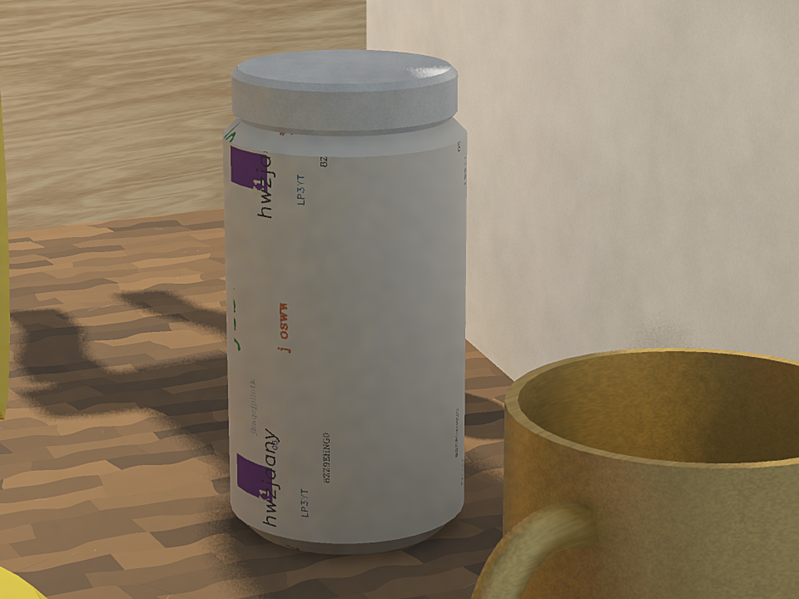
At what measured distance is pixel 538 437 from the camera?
464 mm

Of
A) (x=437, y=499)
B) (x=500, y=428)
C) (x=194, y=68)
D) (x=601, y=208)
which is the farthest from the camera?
(x=194, y=68)

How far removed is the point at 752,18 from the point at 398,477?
16.8 cm

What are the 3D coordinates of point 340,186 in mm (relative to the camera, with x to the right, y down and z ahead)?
(-17, -32, 596)

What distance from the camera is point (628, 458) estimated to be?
17.69 inches

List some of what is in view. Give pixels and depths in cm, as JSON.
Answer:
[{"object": "jar", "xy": [345, 298], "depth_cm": 60.5}]

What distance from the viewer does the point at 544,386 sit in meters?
0.510

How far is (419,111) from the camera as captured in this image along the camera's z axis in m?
0.602

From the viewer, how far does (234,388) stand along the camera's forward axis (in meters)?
0.635

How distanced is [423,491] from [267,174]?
4.21 inches

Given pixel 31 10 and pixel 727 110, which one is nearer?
pixel 727 110

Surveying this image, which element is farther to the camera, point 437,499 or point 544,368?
point 437,499

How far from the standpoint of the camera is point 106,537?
0.645 metres

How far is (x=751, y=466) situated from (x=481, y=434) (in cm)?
29.7

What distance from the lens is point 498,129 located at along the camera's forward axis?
0.793 meters

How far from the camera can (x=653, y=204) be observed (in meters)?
0.656

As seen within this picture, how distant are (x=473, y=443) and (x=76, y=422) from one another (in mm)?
142

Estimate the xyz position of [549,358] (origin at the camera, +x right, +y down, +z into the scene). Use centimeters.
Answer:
(5.4, 2.1, 75.8)
